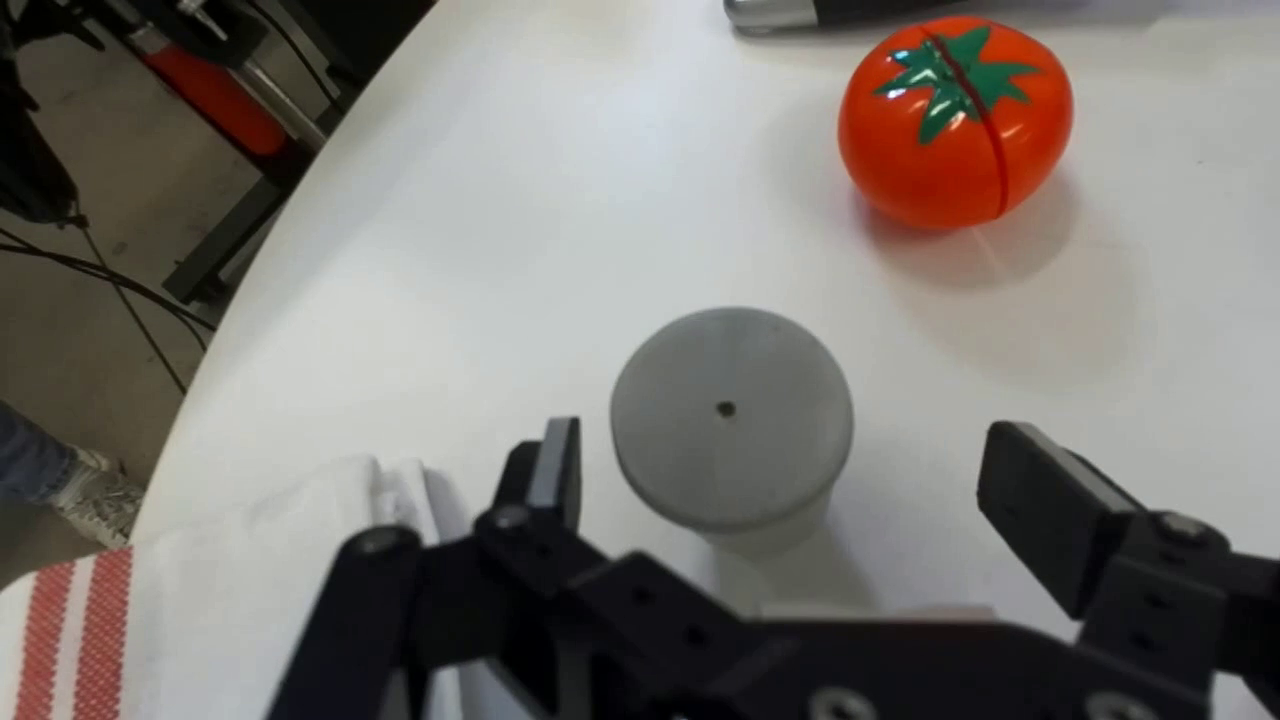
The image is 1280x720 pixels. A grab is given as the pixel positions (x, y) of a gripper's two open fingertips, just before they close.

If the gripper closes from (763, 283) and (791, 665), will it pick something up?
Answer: Yes

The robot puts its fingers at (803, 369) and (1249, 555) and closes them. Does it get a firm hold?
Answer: No

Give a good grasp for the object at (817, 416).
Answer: [[614, 521], [887, 385]]

